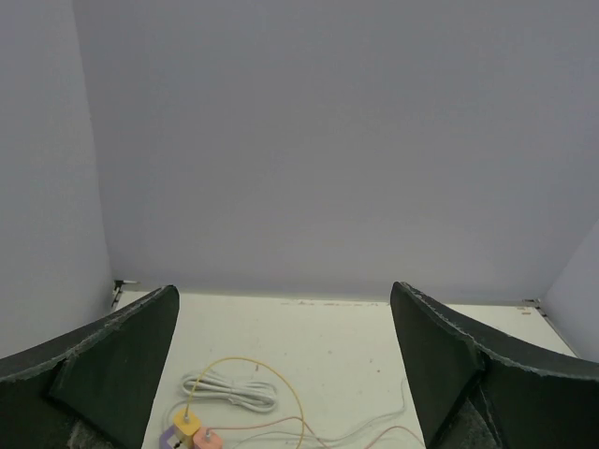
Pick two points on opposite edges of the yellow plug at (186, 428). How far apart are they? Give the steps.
Physical size ≈ 3.6 cm
Edges: (174, 424), (196, 432)
Size in the image = √((196 - 174)² + (432 - 424)²) = 23 px
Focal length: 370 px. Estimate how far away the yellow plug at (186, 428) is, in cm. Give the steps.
Distance from the camera = focal length · physical size / size in the image = 370 · 3.6 / 23 = 57.9 cm
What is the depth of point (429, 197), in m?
0.832
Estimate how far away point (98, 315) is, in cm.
79.0
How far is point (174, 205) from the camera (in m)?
0.777
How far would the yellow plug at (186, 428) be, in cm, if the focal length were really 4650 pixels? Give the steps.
Distance from the camera = focal length · physical size / size in the image = 4650 · 3.6 / 23 = 727.8 cm
